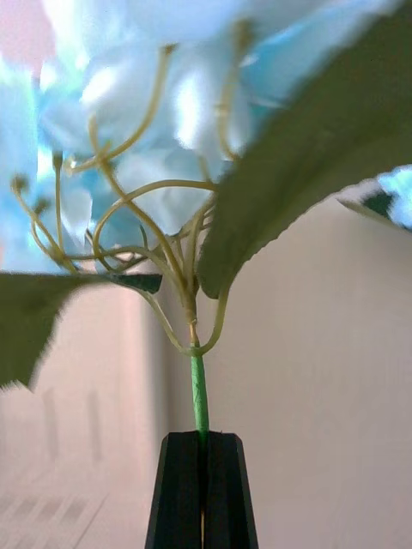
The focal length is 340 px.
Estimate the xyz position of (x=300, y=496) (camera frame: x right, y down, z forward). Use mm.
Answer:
(92, 211, 317)

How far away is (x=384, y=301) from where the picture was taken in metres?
0.287

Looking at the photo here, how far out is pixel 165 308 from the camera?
1.047 ft

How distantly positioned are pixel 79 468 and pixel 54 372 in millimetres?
104

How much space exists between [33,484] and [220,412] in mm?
215

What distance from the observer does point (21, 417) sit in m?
0.350

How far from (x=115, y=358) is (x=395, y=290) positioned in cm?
26.2

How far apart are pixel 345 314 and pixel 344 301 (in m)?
0.011

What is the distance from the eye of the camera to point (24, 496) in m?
0.358

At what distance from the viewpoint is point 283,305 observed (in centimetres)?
30.2

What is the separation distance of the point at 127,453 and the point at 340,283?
0.863ft

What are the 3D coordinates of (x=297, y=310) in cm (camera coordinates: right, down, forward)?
(8.3, 3.1, 30.0)

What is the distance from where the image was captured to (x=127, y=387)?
0.328m

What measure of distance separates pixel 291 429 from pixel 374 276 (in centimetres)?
15.9

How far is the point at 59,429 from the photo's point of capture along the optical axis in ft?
1.132

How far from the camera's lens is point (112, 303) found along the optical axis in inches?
12.67

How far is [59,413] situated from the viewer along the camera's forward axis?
34.3 cm

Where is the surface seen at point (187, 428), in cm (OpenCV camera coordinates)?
(-1.6, 15.0, 32.6)
